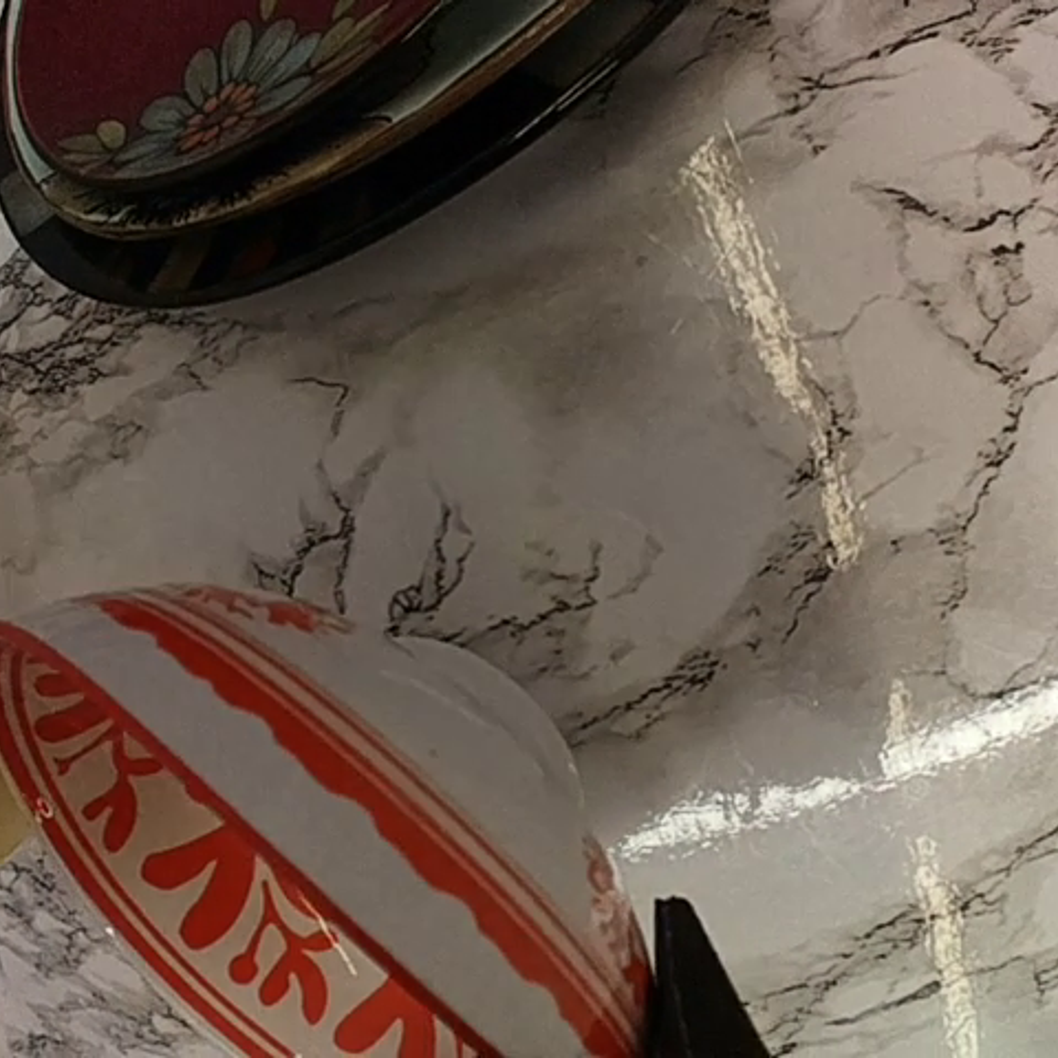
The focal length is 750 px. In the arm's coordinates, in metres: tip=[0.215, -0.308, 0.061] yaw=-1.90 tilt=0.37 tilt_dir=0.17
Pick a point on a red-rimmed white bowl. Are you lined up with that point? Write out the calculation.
Red-rimmed white bowl: at (322, 821)
Where the gripper would land: (675, 778)
Error right in the picture ≈ -0.017 m
Error up in the picture ≈ 0.035 m, ignoring height (the point only appears below the landing spot because of the viewpoint)
Picture right, in the arm's axes = (cos(yaw), sin(yaw)) = (cos(-1.90), sin(-1.90)) = (-0.323, -0.946)
Picture up, in the arm's axes = (-sin(yaw), cos(yaw)) = (0.946, -0.323)
Move = error right × picture right + error up × picture up = -0.017 × (-0.323, -0.946) + 0.035 × (0.946, -0.323) = (0.039, 0.005) m
Target = tip + move = (0.215, -0.308) + (0.039, 0.005) = (0.254, -0.303) m
Distance to move = √(0.039² + 0.005²) = 0.039 m
Lined up (within 0.02 m)? 0.039 ≥ 0.02, so no
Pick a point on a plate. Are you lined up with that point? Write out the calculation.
Plate: at (223, 263)
Where the gripper would land: (675, 778)
Error right in the picture ≈ -0.080 m
Error up in the picture ≈ 0.104 m
Picture right, in the arm's axes = (cos(yaw), sin(yaw)) = (cos(-1.90), sin(-1.90)) = (-0.323, -0.946)
Picture up, in the arm's axes = (-sin(yaw), cos(yaw)) = (0.946, -0.323)
Move = error right × picture right + error up × picture up = -0.080 × (-0.323, -0.946) + 0.104 × (0.946, -0.323) = (0.124, 0.042) m
Target = tip + move = (0.215, -0.308) + (0.124, 0.042) = (0.339, -0.266) m
Distance to move = √(0.124² + 0.042²) = 0.131 m
Lined up (within 0.02 m)? 0.131 ≥ 0.02, so no
